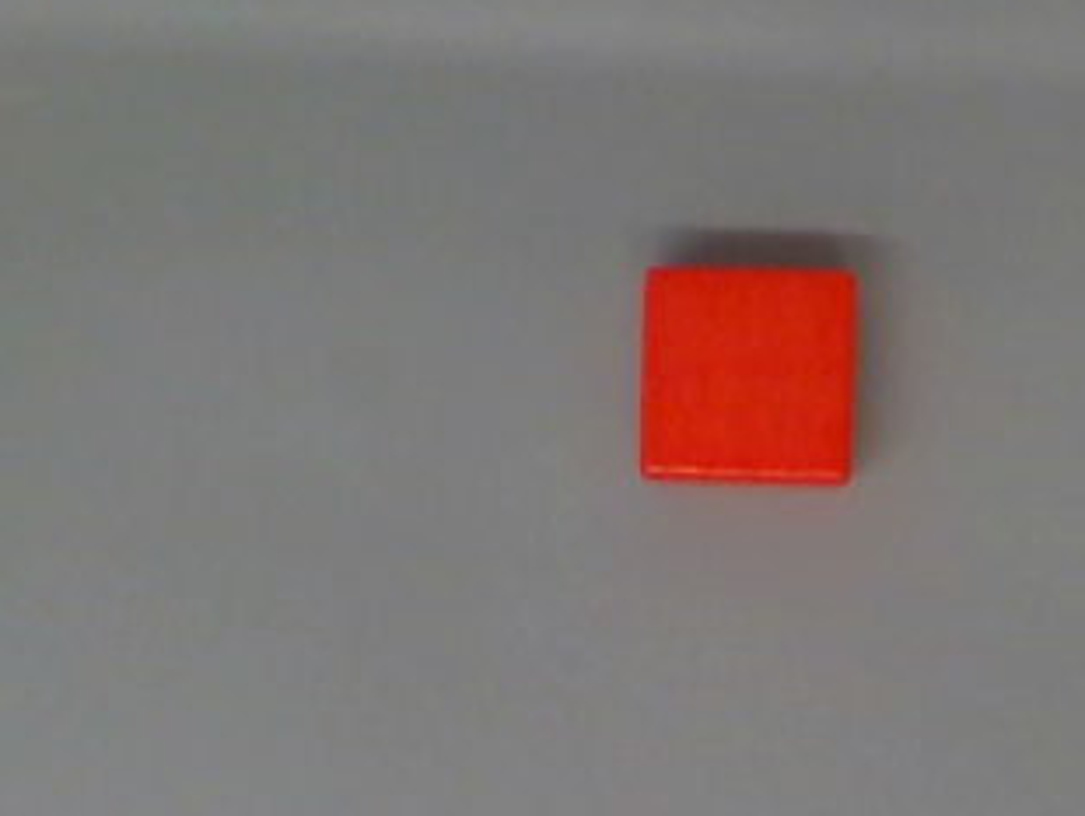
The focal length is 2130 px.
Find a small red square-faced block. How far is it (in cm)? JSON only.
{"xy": [750, 348], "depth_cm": 44.4}
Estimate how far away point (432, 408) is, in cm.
46.7
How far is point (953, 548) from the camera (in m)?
0.465
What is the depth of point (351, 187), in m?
0.465
